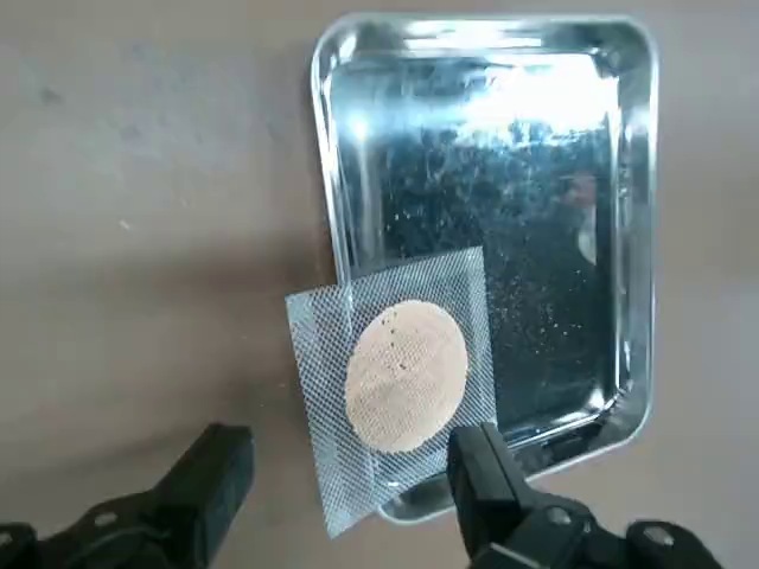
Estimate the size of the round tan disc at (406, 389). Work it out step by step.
Physical size ≈ 8.4 cm
Edge pixels: (406, 300), (406, 452)
Size in pixels = 452 − 300 = 152 px
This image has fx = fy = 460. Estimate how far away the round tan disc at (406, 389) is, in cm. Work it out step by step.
Distance from the camera = focal length × physical size / size in pixels = 460 × 8.4 / 152 = 25.4 cm
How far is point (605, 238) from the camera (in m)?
0.296
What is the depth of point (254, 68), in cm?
21.0
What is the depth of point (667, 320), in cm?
32.9
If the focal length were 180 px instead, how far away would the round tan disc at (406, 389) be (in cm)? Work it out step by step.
Distance from the camera = focal length × physical size / size in pixels = 180 × 8.4 / 152 = 9.9 cm
